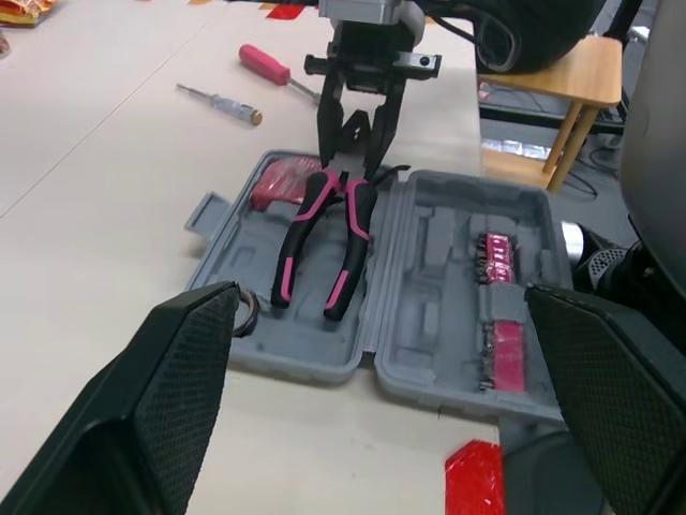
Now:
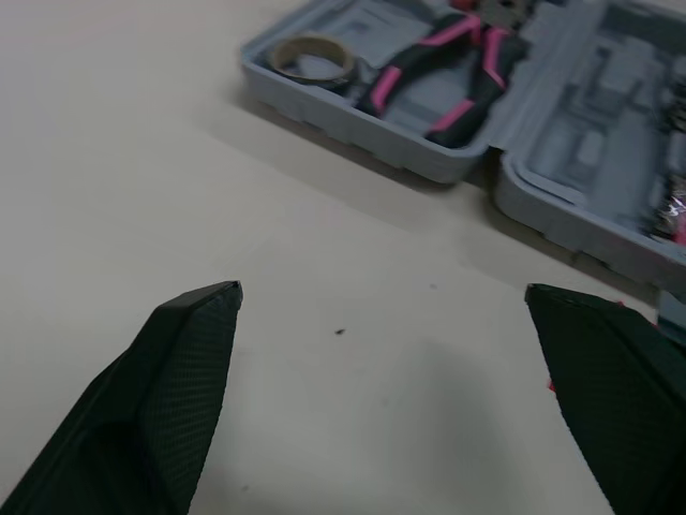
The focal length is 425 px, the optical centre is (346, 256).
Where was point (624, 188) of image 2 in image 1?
[458, 345]
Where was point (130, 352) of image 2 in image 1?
on the gripper
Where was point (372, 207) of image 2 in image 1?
[300, 426]
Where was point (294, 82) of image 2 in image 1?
hidden
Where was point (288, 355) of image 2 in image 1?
out of view
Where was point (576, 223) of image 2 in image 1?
[432, 396]
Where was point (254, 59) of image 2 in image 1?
hidden
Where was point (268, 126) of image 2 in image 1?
hidden
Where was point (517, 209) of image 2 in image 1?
[394, 393]
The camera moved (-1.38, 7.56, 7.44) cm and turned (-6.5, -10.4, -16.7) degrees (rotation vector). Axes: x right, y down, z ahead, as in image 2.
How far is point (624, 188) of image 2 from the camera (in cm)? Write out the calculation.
Same point in image 1: (458, 345)
Lens distortion: small
Corrected for the turn = (458, 345) rotated by (6.5, 10.4, 16.7) degrees = (516, 341)
Parallax in y = 341 - 188 = 153 px
Pixels from centre = 341 - 256 = 85 px
Depth = (focal length * move down - pixels from centre * move ahead) / parallax = (425 * 7.56 - 85 * 7.44) / 153 = (3213 - 632.4) / 153 = 2580.6 / 153 = 16.9 cm
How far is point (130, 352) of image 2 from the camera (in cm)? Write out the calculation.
Same point in image 1: it moves with the camera, so can't triangulate
Depth ≈ 6.5 cm
